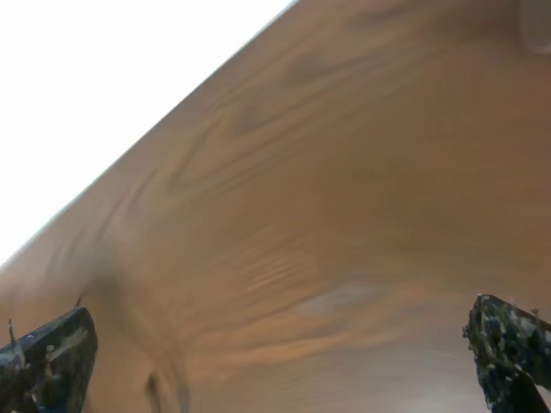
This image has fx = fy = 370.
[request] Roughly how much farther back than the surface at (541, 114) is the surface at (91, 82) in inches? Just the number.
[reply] 6.9
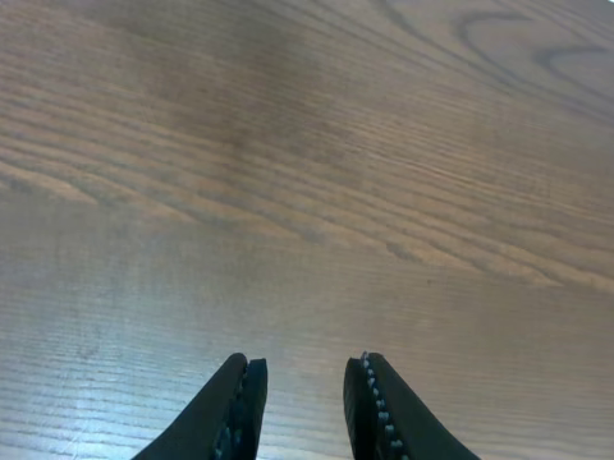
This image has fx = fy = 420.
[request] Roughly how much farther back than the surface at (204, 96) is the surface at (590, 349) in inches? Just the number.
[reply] 3.5
